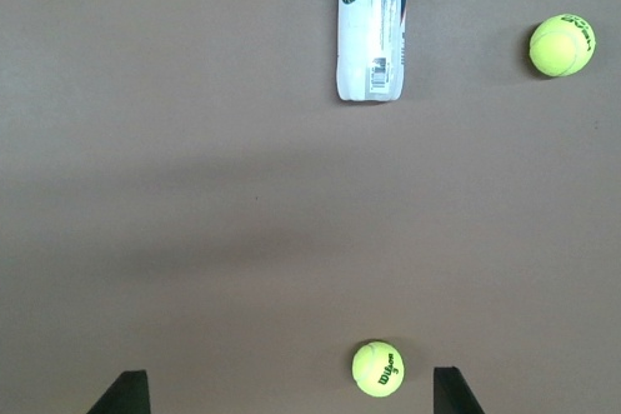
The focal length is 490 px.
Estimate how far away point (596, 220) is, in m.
0.620
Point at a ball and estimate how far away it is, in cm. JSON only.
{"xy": [564, 40], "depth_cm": 51.7}
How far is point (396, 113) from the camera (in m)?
0.595
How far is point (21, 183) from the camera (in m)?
0.625
